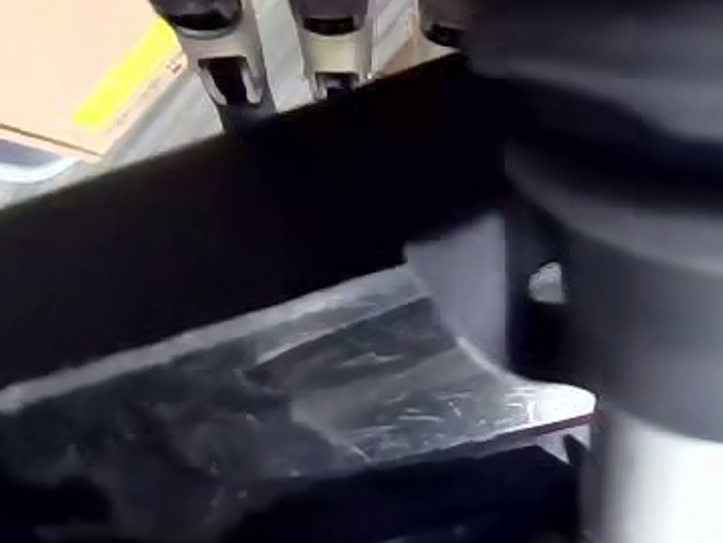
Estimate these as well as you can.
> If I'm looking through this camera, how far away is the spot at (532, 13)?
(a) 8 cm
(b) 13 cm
(a)
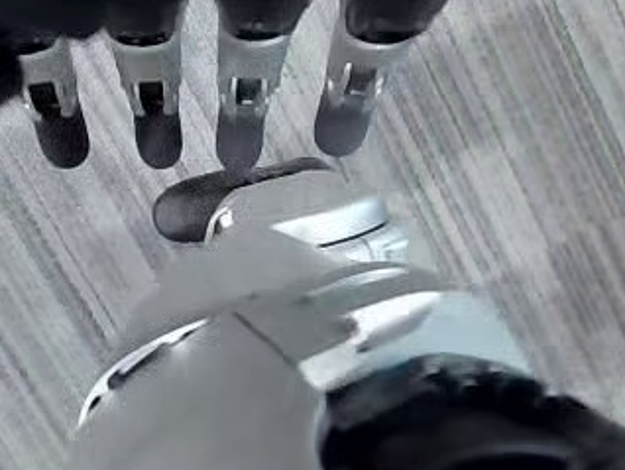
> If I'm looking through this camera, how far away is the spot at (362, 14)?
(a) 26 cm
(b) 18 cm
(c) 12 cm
(c)
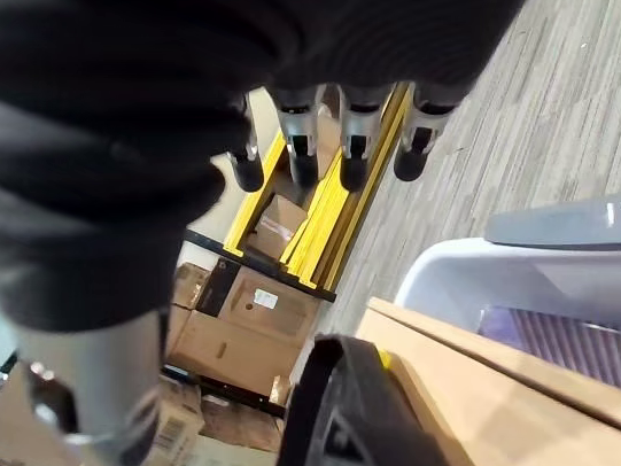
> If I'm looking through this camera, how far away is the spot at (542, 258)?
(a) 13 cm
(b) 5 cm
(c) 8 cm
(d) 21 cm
(d)
